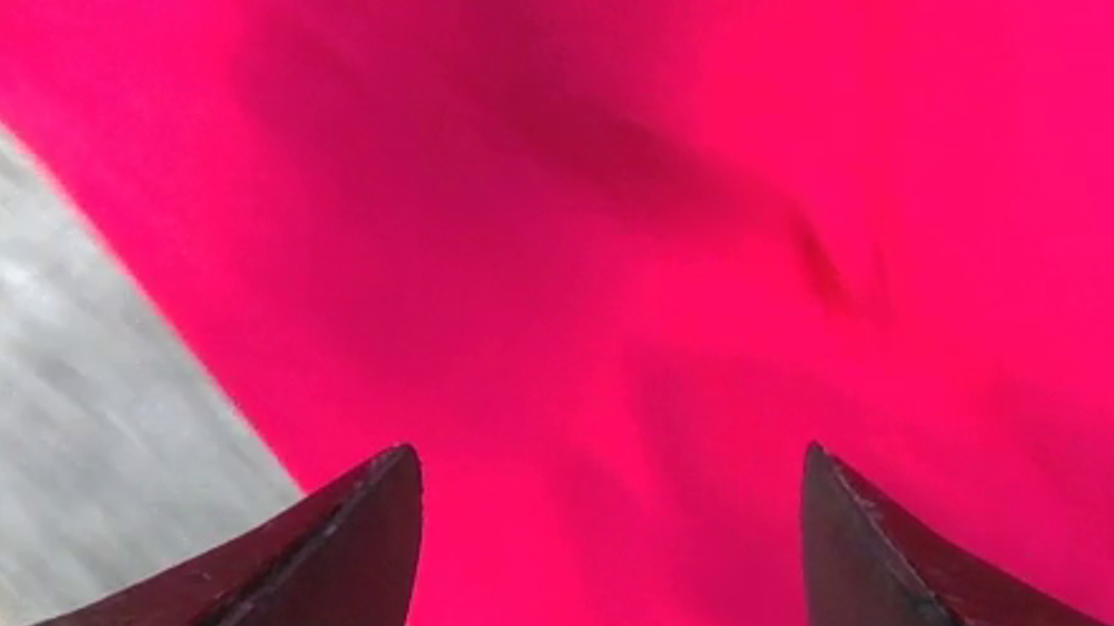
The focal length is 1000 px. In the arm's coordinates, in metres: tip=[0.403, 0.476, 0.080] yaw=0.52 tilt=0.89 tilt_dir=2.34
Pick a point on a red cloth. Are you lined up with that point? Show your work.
Red cloth: at (607, 127)
Going straight down, the gripper lands at: (691, 439)
Error right in the picture: about -0.018 m
Error up in the picture: about 0.062 m
Picture right, in the arm's axes = (cos(yaw), sin(yaw)) = (cos(0.52), sin(0.52)) = (0.868, 0.497)
Picture up, in the arm's axes = (-sin(yaw), cos(yaw)) = (-0.497, 0.868)
Move = error right * picture right + error up * picture up = -0.018 * (0.868, 0.497) + 0.062 * (-0.497, 0.868) = (-0.046, 0.045) m
Target = tip + move = (0.403, 0.476) + (-0.046, 0.045) = (0.357, 0.521) m
Distance to move = sqrt((-0.046)^2 + 0.045^2) = 0.064 m
Lined up (within 0.02 m)? 0.064 >= 0.02, so no
